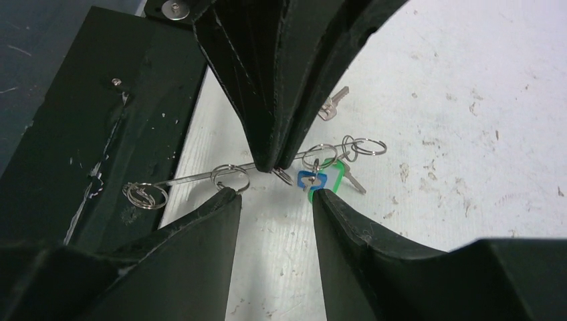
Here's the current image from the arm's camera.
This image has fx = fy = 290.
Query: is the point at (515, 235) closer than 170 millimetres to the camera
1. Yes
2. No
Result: 2
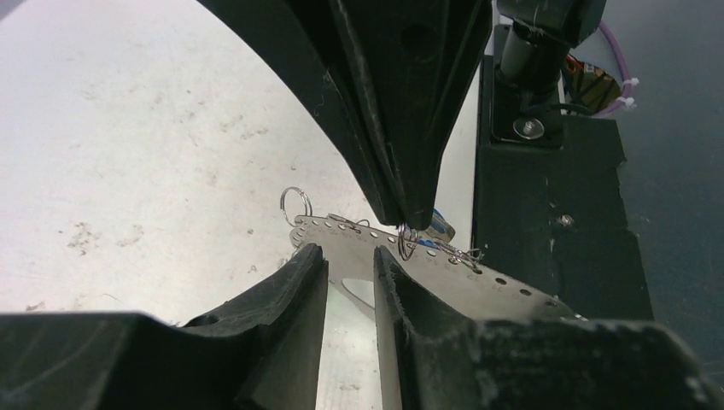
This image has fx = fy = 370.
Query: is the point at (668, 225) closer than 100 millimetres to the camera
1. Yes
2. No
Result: 2
